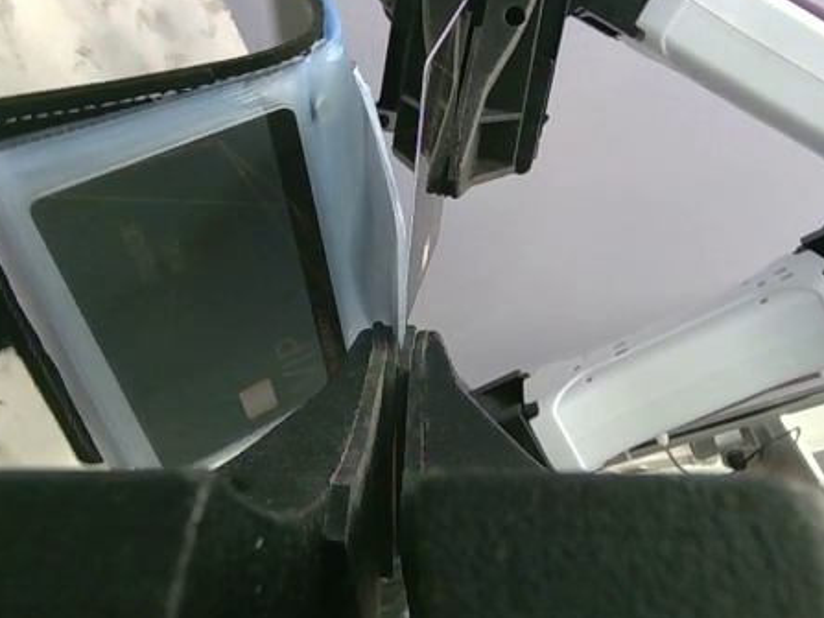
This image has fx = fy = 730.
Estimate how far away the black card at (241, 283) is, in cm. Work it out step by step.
Real span ≈ 4.9 cm
Endpoints: (97, 338), (323, 253)
Apparent span = √((323 − 97)² + (338 − 253)²) = 241 px
Distance from the camera = focal length × real span ÷ apparent span = 730 × 4.9 ÷ 241 = 14.8 cm
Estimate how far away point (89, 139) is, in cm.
13.0
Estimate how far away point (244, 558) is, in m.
0.044
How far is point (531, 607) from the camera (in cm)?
2.9
